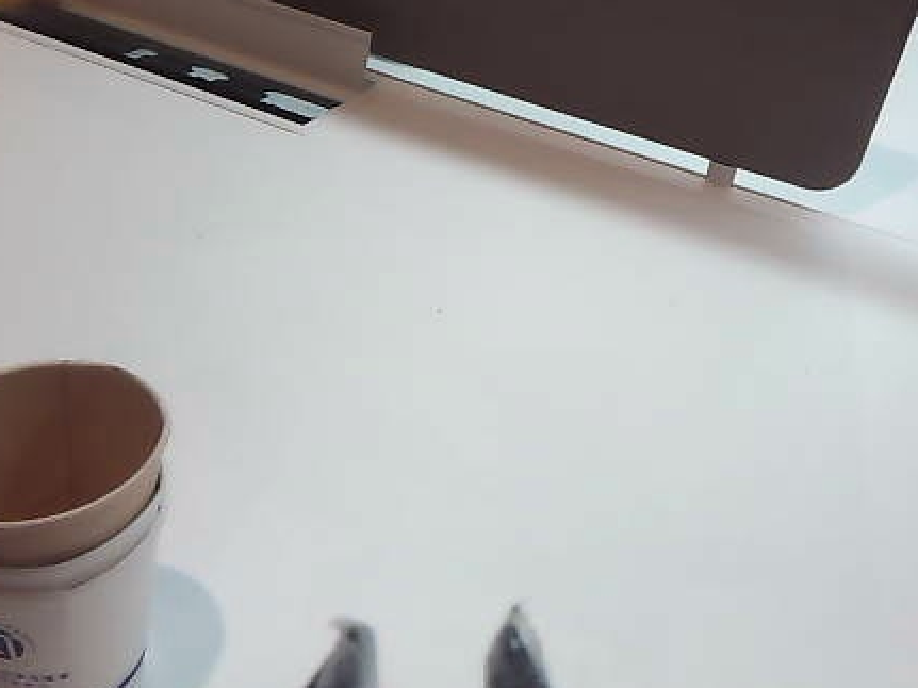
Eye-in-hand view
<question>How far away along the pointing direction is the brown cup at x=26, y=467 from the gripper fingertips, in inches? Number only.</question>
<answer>7.4</answer>
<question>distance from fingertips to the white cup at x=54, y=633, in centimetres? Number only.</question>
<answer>26.9</answer>
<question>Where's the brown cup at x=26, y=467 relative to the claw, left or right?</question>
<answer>left</answer>
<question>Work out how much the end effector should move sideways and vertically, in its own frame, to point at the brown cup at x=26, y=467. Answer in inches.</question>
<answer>6.8 left, 6.4 down</answer>
